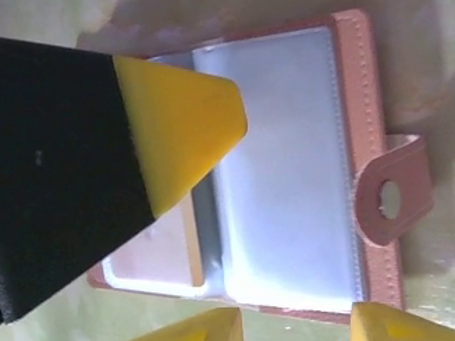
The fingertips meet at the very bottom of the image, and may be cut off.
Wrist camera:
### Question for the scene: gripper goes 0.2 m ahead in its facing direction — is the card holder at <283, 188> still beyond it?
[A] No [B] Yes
[A]

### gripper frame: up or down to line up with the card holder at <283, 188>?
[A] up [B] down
[B]

